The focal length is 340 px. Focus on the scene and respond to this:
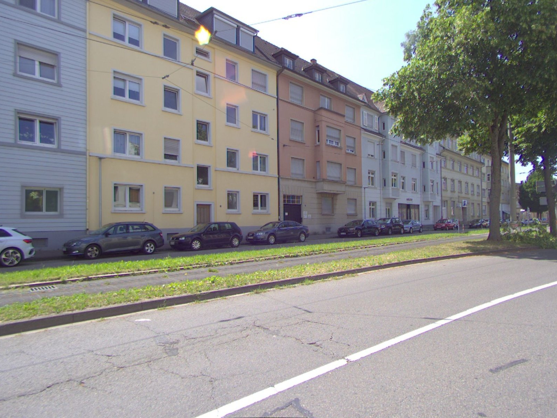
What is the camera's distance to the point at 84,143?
1767cm

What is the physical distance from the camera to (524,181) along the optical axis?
79871mm

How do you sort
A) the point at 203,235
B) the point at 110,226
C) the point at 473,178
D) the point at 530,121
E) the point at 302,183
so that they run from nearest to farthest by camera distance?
the point at 110,226
the point at 203,235
the point at 530,121
the point at 302,183
the point at 473,178

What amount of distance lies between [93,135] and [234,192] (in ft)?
33.5

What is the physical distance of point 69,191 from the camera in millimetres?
17179

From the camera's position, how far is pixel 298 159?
30.3 m

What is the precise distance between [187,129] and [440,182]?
4593cm

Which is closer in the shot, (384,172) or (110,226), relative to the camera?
(110,226)

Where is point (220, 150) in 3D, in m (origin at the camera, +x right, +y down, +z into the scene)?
(-4.11, -3.94, 24.01)

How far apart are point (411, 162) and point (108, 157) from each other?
39467mm

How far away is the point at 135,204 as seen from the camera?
19.6 meters

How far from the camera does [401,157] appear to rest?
4525 centimetres

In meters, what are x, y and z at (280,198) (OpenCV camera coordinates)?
(0.15, -0.81, 28.32)

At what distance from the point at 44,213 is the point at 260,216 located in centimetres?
1436

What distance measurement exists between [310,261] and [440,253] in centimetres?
552

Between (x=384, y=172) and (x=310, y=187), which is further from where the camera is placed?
(x=384, y=172)

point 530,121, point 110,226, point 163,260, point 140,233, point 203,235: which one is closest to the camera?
point 163,260

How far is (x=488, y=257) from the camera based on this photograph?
10.9 metres

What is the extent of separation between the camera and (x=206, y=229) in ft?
58.9

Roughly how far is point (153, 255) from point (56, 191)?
9823 millimetres

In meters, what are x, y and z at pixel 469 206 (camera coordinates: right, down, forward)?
(36.54, -0.49, 66.42)

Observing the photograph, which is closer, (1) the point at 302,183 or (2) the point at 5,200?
(2) the point at 5,200

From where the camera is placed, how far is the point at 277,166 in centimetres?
2808
